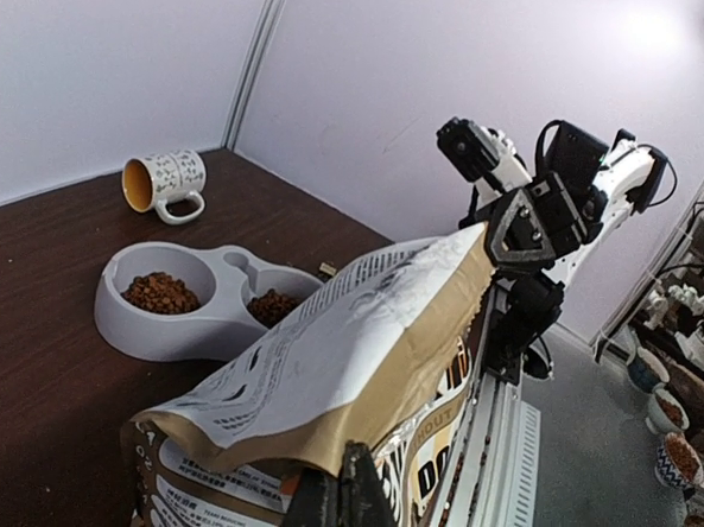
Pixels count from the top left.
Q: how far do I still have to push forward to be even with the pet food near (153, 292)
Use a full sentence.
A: Projected onto the approach axis, the distance from the fingertips to the pet food near (153, 292) comes to 308 millimetres.
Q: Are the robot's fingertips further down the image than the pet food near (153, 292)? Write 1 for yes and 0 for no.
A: 1.
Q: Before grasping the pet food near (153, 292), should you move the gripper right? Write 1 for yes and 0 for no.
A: 0
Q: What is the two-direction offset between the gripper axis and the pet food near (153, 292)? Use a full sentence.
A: To center the pet food near (153, 292) on the tool axis, the gripper moves 213 millimetres left and 130 millimetres down.
